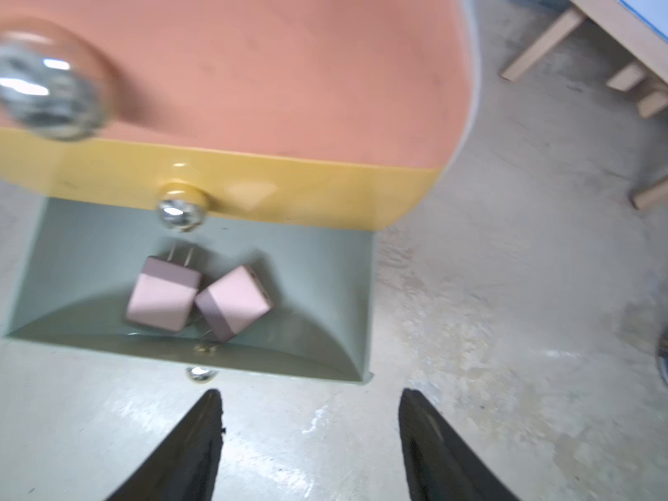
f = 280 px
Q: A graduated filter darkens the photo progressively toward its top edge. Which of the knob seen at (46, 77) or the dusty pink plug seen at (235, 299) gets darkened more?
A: the knob
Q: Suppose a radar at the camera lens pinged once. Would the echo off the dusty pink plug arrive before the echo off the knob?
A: no
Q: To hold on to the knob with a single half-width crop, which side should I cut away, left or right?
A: right
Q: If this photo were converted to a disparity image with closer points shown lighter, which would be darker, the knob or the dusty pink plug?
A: the dusty pink plug
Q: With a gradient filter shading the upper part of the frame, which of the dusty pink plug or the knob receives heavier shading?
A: the knob
